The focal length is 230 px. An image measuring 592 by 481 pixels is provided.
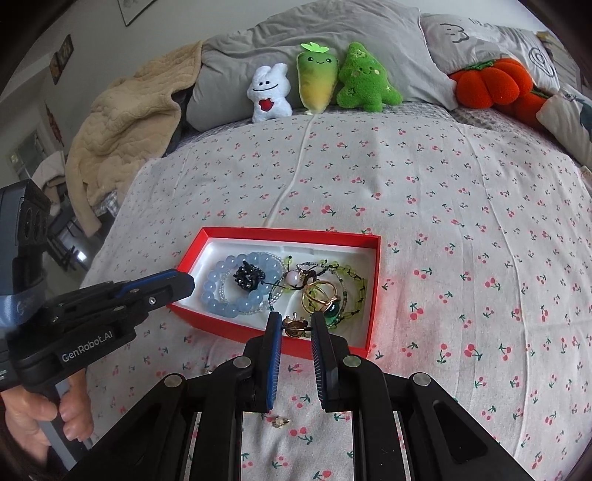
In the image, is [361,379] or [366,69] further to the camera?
[366,69]

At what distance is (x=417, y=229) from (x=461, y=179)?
144 mm

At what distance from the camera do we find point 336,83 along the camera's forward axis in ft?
1.478

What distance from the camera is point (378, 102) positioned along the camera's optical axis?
1.402 feet

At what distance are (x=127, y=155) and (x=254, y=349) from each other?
1006mm

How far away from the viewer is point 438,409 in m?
0.049

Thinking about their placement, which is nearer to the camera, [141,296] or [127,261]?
[141,296]

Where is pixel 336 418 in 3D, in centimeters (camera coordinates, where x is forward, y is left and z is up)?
(13.8, -3.0, -11.7)

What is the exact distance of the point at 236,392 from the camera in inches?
2.42

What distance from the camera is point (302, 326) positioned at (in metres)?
0.121

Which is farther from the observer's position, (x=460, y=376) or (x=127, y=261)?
(x=127, y=261)

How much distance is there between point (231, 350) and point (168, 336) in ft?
0.264

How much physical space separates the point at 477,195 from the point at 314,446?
1.127 ft

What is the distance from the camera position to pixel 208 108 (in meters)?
0.597

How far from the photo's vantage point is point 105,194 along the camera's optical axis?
67.0 centimetres

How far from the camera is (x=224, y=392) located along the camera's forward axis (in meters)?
0.059

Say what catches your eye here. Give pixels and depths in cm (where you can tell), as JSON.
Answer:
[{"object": "small gold earring", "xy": [295, 326], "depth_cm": 12.2}, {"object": "beige blanket", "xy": [121, 122]}]

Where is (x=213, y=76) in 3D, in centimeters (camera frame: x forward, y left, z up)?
(53.4, 27.6, 60.8)
